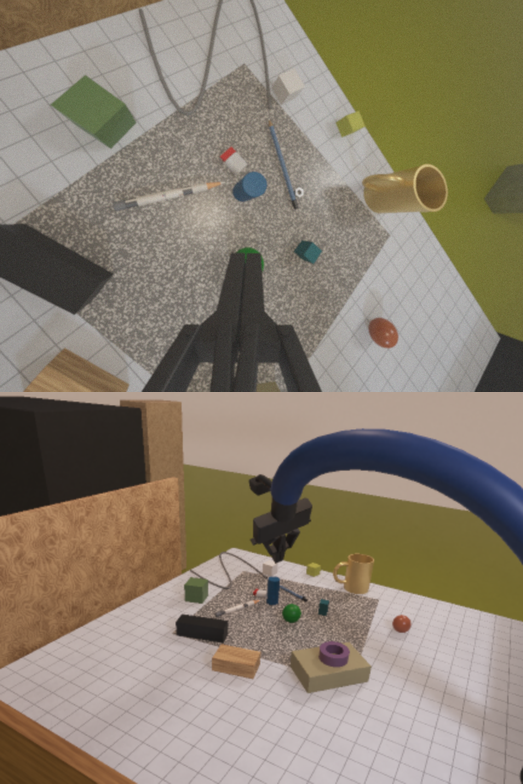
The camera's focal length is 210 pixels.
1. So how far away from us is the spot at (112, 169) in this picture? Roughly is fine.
247 mm
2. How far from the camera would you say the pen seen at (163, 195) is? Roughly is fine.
251 mm
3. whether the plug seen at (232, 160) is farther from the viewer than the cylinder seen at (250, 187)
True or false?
true
